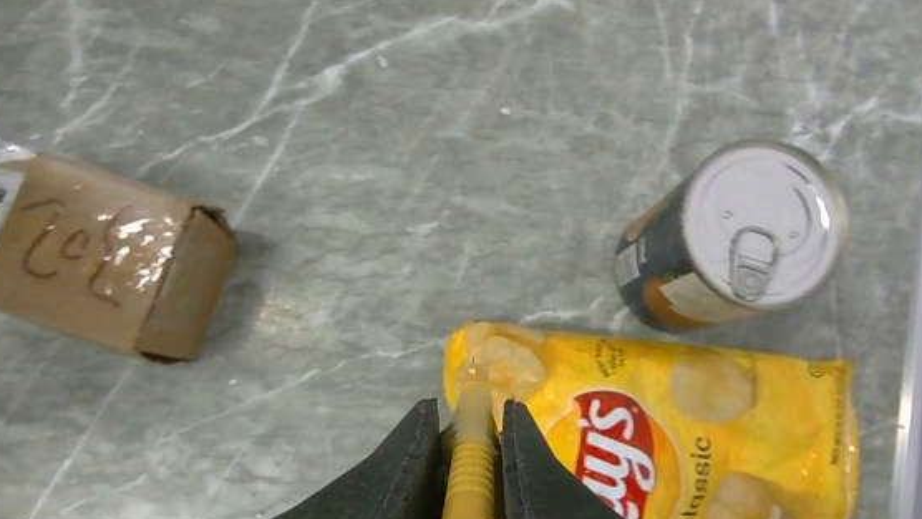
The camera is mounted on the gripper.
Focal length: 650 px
more distant of the cardboard at (x=103, y=257) / the yellow bag at (x=697, y=440)	The yellow bag
the dark can at (x=743, y=239) width	6.8 cm
object length the dark can at (x=743, y=239)	11.7 cm
the dark can at (x=743, y=239) depth	27.6 cm
